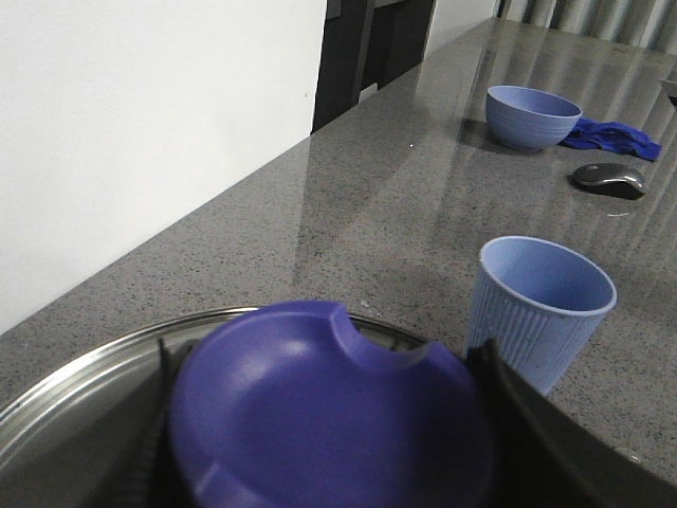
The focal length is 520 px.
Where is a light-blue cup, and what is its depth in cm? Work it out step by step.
Position in the image: (540, 327)
Endpoints: (478, 272), (587, 340)
Size in the image = √((587 − 478)² + (340 − 272)²) = 128 px
True size ≈ 7.7 cm
Distance from the camera = focal length × true size / size in the image = 520 × 7.7 / 128 = 31.3 cm
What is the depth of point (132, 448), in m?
0.071
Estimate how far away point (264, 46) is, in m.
0.562
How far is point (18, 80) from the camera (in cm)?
31.2
